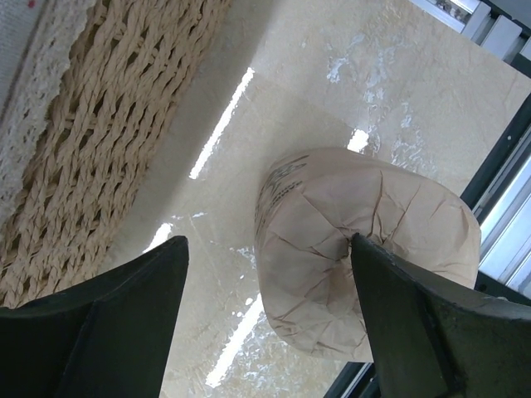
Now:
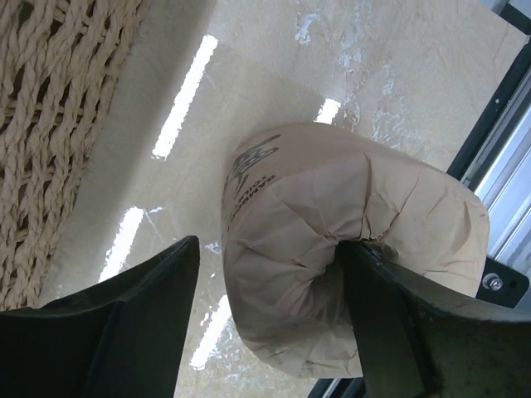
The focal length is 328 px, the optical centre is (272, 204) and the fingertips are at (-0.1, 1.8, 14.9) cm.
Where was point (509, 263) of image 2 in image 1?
[519, 289]
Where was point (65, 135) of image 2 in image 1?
[136, 147]
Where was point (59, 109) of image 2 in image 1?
[137, 127]
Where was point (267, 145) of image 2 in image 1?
[297, 162]
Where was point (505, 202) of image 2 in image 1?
[516, 230]
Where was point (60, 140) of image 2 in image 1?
[132, 151]
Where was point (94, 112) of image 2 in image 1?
[159, 130]
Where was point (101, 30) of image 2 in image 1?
[175, 68]
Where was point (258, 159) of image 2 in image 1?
[289, 172]
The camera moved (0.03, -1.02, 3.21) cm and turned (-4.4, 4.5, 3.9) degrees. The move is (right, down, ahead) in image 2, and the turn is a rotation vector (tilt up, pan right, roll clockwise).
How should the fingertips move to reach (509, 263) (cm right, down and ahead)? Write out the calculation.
In image 1: (519, 289)
Lens distortion: small
Corrected for the turn = (519, 289) rotated by (4.4, -4.5, -3.9) degrees = (482, 244)
Shift in x = 482 - 509 = -27 px
Pixels from centre = 482 - 272 = 210 px
Depth = (focal length * move right - pixels from centre * move ahead) / shift = (328 * 0.03 - 210 * 3.21) / (-27) = (9.84 - 674.1) / (-27) = -664.26 / (-27) = 24.6 cm
Right of the camera ~ 18.1 cm
Down from the camera ~ 4.5 cm
Offset = (right, down, depth) - fingertips = (18.1, 4.5, 24.6) - (-0.1, 1.8, 14.9) = (18.2, 2.7, 9.7) cm
Would closing now pinch that exact spot? no
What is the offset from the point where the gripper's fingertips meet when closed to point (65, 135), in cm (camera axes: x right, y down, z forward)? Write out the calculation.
In image 1: (136, 147)
Lens distortion: small
Corrected for the turn = (136, 147) rotated by (4.4, -4.5, -3.9) degrees = (98, 129)
Shift in x = 98 - 65 = 33 px
Pixels from centre = 98 - 272 = -174 px
Depth = (focal length * move right - pixels from centre * move ahead) / shift = (328 * 0.03 - (-174) * 3.21) / 33 = (9.84 - (-558.54)) / 33 = 568.38 / 33 = 17.2 cm
Right of the camera = (x - centre x) * depth / focal length = (65 - 272) * 17.2 / 328 = -10.9 cm
Down from the camera = (y - centre y) * depth / focal length = (135 - 204) * 17.2 / 328 = -3.6 cm
Offset = (right, down, depth) - fingertips = (-10.9, -3.6, 17.2) - (-0.1, 1.8, 14.9) = (-10.8, -5.4, 2.3) cm
Would closing now pinch that exact spot? no
